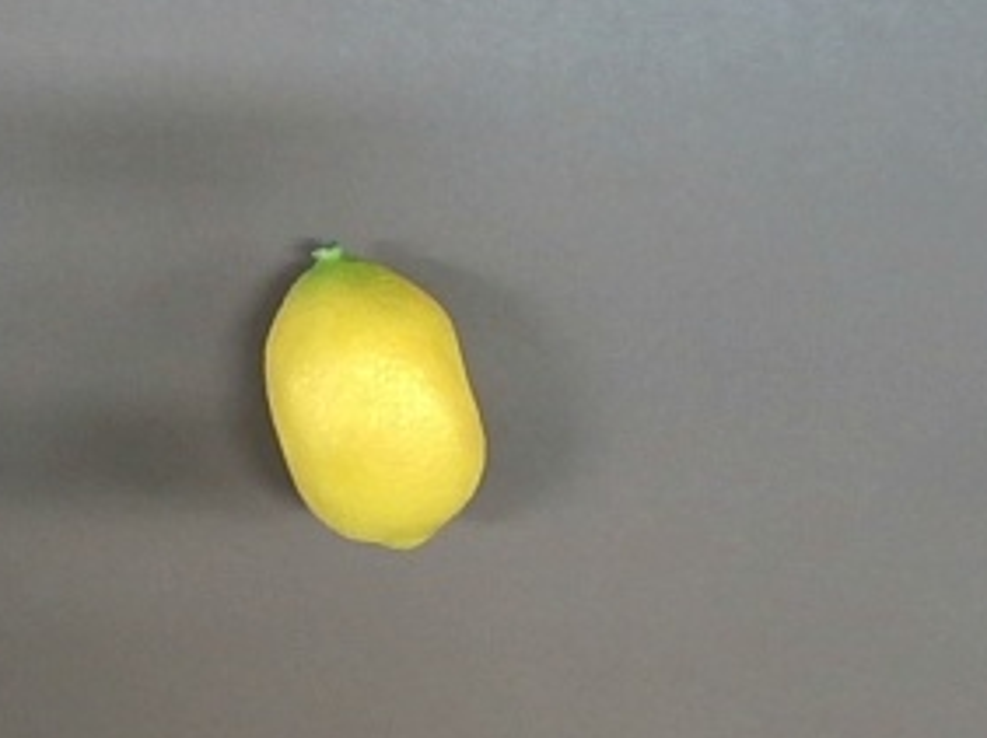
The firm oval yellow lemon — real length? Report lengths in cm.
9.5 cm.

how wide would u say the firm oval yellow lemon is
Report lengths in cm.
6.1 cm.

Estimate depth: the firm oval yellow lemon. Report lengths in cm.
38.4 cm.

